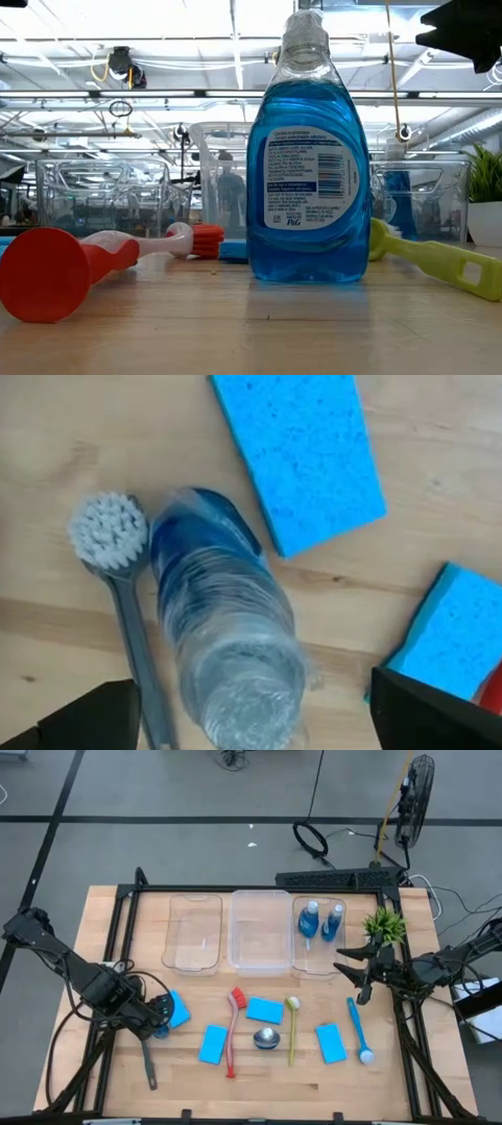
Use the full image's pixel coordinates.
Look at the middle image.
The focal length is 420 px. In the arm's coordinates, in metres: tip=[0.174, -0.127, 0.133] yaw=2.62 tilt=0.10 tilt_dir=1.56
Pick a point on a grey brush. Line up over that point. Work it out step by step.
Grey brush: pixel (134, 633)
Going straight down, the gripper lands at: (251, 684)
Error right in the picture: about -0.050 m
Error up in the picture: about -0.051 m, after correcting for the viewing angle (in raw pixels, the point is above the landing spot)
Picture right, in the arm's axes = (cos(yaw), sin(yaw)) = (cos(2.62), sin(2.62)) = (-0.867, 0.498)
Picture up, in the arm's axes = (-sin(yaw), cos(yaw)) = (-0.498, -0.867)
Move = error right * picture right + error up * picture up = -0.050 * (-0.867, 0.498) + (-0.051) * (-0.498, -0.867) = (0.069, 0.019) m
Goal = tip + move = (0.174, -0.127) + (0.069, 0.019) = (0.243, -0.108) m
Distance to move = sqrt(0.069^2 + 0.019^2) = 0.072 m
Lined up to begin with (within 0.02 m)? 0.072 >= 0.02, so no
